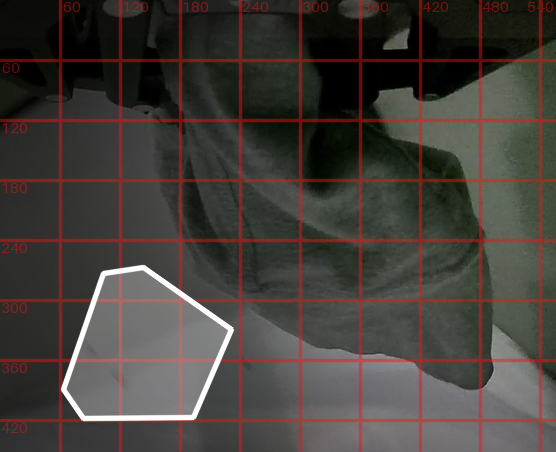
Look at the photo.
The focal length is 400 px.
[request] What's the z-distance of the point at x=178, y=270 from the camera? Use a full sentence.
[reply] The point at x=178, y=270 has a depth from the camera of 99.2cm.
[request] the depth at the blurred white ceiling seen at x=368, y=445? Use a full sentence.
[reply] The blurred white ceiling seen at x=368, y=445 lies at roughly 54.4cm from the camera.
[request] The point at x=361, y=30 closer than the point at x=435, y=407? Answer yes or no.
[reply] yes
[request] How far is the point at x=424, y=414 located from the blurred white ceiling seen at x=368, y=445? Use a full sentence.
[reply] As the crow flies, the point at x=424, y=414 to the blurred white ceiling seen at x=368, y=445 is 10.2cm.
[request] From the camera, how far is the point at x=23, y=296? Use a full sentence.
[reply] In this image, the depth of the point at x=23, y=296 is roughly 92.3cm.
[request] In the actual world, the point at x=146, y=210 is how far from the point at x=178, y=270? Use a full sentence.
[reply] The point at x=146, y=210 and the point at x=178, y=270 are 17.6cm apart.
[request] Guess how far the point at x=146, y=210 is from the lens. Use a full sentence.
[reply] The point at x=146, y=210 sits 93.6cm from the camera.
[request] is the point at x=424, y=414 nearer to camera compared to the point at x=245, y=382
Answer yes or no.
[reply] yes
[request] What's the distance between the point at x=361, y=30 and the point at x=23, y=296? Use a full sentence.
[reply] The distance separating the point at x=361, y=30 and the point at x=23, y=296 is roughly 114.1cm.
